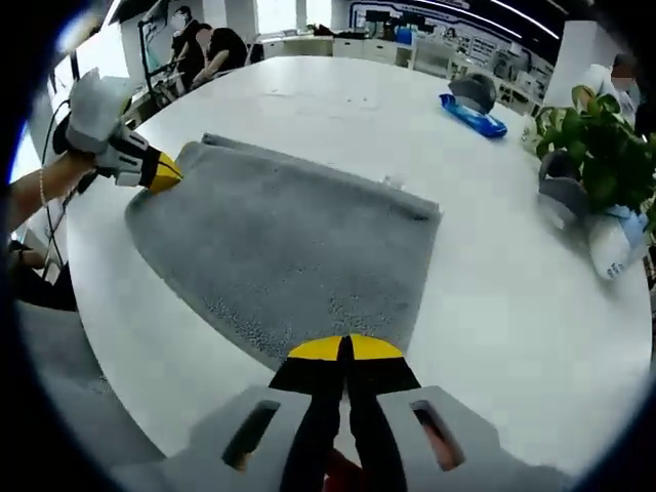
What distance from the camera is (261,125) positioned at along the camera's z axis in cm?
30.9

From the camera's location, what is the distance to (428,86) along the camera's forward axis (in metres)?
0.514

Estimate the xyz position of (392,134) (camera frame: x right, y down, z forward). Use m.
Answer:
(0.081, -0.161, 0.297)

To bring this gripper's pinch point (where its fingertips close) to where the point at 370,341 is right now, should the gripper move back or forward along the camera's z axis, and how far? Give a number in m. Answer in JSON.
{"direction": "back", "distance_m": 0.031}

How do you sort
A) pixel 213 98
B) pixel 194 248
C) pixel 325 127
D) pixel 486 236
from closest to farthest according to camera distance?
1. pixel 194 248
2. pixel 486 236
3. pixel 325 127
4. pixel 213 98

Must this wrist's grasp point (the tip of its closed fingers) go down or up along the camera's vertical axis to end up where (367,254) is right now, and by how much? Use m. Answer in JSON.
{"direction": "up", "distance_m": 0.044}

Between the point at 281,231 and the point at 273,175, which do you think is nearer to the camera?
the point at 281,231

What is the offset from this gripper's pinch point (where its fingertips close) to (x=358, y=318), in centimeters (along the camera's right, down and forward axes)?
(0.2, -0.3, 1.2)

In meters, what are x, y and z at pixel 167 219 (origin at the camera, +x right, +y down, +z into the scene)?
(-0.188, -0.023, 0.183)

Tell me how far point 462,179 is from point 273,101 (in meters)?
0.388

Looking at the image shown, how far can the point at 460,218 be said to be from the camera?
0.687 feet

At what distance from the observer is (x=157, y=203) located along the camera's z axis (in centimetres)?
19.4

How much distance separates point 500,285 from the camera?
6.54 inches

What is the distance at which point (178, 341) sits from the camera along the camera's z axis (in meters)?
0.128

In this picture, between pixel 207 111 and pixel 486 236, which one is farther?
pixel 207 111

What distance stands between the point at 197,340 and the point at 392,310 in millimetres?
153

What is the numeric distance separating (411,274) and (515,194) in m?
0.251

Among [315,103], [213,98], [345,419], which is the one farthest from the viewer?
[213,98]

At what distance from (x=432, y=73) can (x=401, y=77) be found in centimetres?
191.8

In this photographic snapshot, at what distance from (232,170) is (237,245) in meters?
0.102

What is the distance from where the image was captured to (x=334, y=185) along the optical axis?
0.198 metres

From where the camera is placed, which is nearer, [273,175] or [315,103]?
[273,175]

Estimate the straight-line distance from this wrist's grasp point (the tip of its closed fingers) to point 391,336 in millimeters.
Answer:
24

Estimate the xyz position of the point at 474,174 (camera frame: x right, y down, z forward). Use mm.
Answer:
(193, -94, 257)

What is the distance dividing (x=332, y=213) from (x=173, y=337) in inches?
7.02

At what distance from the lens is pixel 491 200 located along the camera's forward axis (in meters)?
0.231

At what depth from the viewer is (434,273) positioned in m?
0.173
